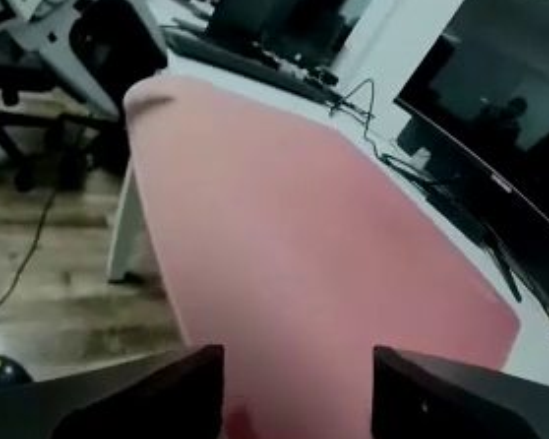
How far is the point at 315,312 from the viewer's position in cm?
17.8

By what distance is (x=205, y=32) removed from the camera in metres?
0.657

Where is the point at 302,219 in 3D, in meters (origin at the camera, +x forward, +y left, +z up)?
(0.248, -0.023, 0.000)

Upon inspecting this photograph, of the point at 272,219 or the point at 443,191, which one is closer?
the point at 272,219

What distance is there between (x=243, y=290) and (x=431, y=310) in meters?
0.171

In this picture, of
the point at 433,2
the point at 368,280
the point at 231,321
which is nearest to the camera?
the point at 231,321

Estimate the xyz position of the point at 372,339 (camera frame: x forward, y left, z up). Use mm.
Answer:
(179, -62, -78)

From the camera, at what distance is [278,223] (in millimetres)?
230

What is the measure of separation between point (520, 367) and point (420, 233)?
7.58 inches

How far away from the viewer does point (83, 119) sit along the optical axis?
1295 millimetres

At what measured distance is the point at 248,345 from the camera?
144mm

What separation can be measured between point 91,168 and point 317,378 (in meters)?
1.433

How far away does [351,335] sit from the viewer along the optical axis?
175 millimetres

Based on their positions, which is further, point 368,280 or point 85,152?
point 85,152

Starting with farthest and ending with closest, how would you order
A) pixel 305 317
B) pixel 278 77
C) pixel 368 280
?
pixel 278 77
pixel 368 280
pixel 305 317

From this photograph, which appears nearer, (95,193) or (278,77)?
(278,77)

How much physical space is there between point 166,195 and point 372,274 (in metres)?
0.170

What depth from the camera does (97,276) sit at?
3.005ft

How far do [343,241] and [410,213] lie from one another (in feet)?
0.624

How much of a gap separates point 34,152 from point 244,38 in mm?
1085

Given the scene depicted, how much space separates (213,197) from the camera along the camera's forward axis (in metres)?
0.218

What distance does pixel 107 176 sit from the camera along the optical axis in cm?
125.9

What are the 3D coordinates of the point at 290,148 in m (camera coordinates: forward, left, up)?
(0.352, -0.019, 0.086)
